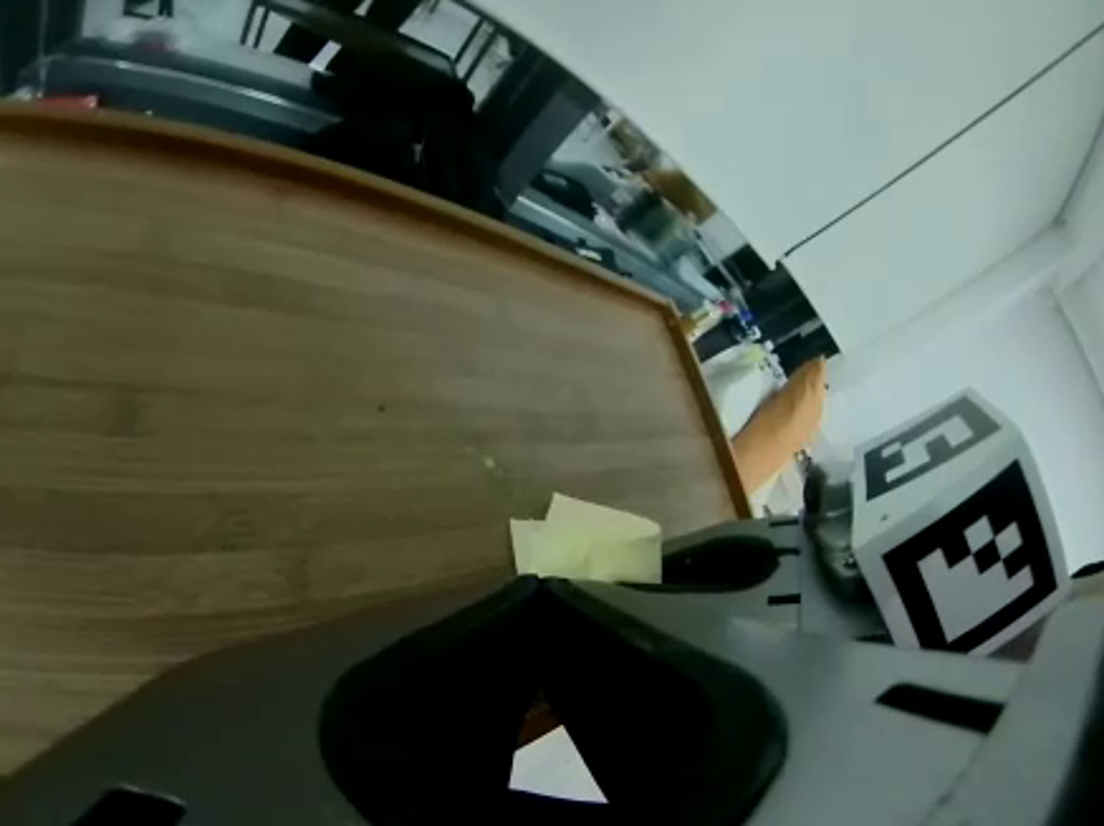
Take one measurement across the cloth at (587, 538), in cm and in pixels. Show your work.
Physical size ≈ 7.6 cm
Edges: (510, 531), (661, 545)
Apparent size = √((661 - 510)² + (545 - 531)²) = 152 px
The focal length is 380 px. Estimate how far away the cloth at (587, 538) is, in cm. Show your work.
Distance = focal length × physical size / apparent size = 380 × 7.6 / 152 = 19.0 cm
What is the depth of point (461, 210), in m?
0.239
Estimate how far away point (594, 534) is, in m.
0.186
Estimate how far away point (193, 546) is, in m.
0.101
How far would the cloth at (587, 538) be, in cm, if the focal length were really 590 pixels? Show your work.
Distance = focal length × physical size / apparent size = 590 × 7.6 / 152 = 29.5 cm
